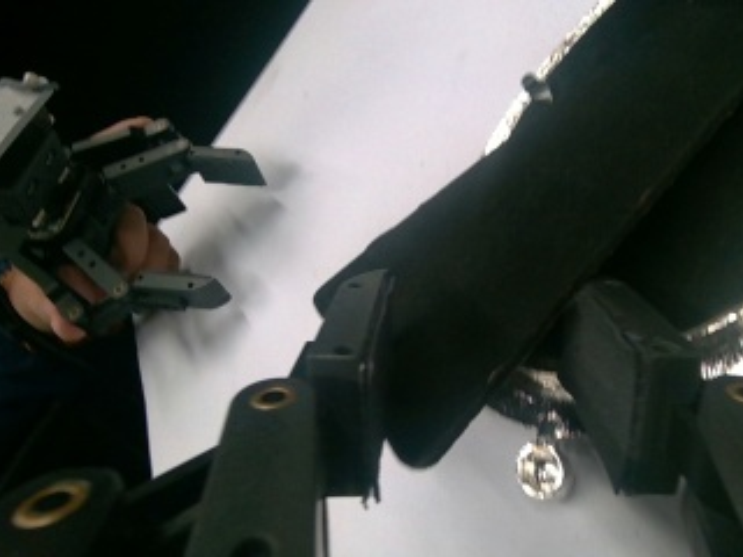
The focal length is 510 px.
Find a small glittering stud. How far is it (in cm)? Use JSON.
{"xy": [539, 469], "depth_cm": 11.6}
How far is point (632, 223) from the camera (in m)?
0.10
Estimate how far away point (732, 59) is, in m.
0.10
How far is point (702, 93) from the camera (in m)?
0.10
